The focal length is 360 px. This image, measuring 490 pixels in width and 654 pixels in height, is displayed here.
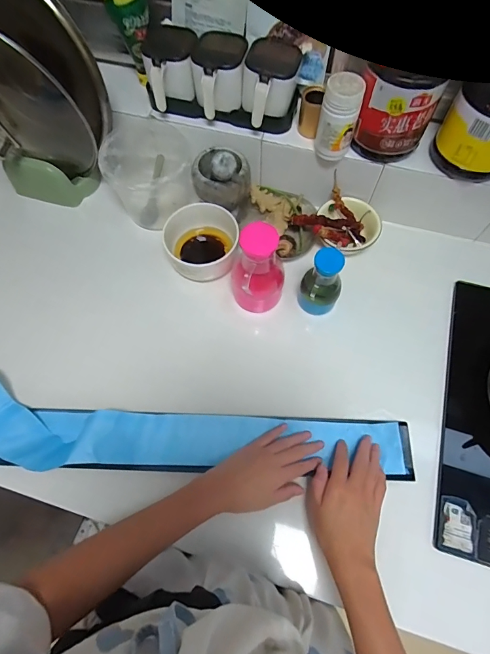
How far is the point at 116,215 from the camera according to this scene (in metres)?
0.672

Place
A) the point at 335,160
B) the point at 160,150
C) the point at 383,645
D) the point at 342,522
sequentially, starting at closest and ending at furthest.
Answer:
the point at 383,645 → the point at 342,522 → the point at 335,160 → the point at 160,150

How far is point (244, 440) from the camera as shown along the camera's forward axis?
516 millimetres

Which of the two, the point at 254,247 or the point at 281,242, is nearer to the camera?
the point at 254,247

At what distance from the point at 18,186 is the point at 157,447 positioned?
0.557 meters

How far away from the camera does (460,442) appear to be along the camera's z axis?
56.7 cm

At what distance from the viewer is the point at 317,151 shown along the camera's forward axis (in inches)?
22.63

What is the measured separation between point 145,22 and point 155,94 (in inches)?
4.21

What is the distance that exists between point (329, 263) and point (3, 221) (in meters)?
0.652

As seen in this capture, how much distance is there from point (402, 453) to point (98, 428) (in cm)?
40.6

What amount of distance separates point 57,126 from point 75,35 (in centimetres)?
18.7

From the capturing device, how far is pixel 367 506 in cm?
43.1

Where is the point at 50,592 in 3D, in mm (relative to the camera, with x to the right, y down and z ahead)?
(-168, 229, 313)

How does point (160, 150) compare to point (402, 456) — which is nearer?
point (402, 456)

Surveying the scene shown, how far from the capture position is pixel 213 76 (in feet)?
1.771

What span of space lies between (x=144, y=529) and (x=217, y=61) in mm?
631

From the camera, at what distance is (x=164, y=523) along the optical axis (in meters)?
0.389

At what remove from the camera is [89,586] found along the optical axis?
13.12 inches

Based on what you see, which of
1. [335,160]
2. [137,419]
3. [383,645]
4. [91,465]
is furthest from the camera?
[335,160]

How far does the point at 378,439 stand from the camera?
51.0 cm

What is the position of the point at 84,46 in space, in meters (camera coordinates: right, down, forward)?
(-0.227, -0.396, 0.515)

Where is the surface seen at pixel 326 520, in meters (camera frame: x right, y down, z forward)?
(0.095, 0.226, 0.425)

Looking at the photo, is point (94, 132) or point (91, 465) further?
point (94, 132)
